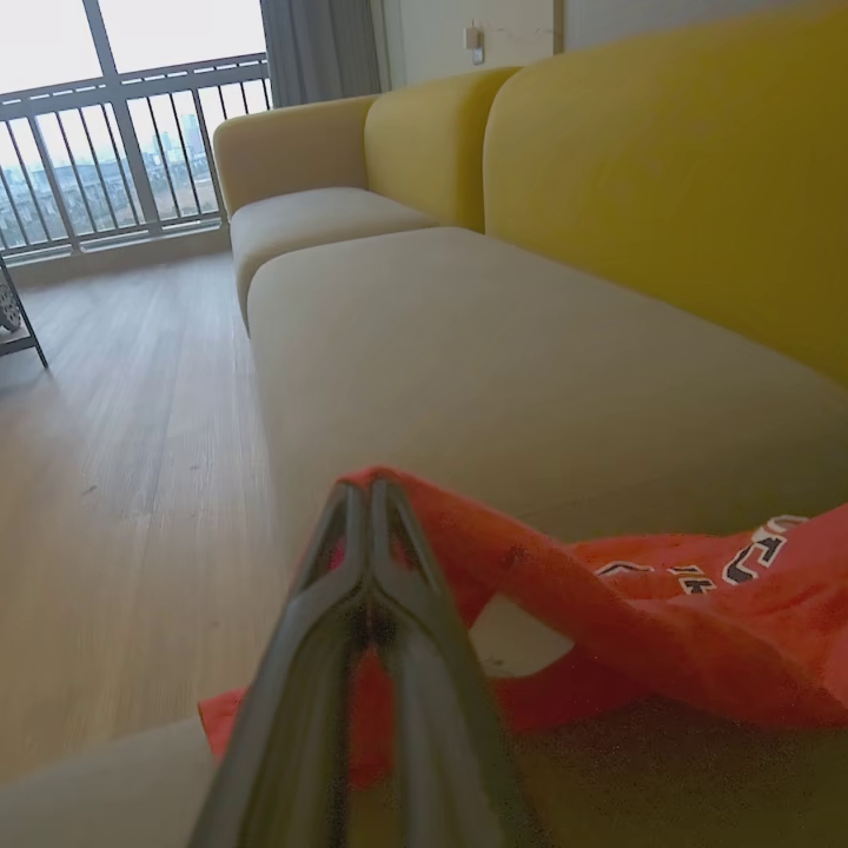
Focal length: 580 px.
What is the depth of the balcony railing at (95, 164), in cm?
282.3
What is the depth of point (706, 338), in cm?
63.9
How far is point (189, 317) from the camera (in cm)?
211.5
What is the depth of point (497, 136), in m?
1.249
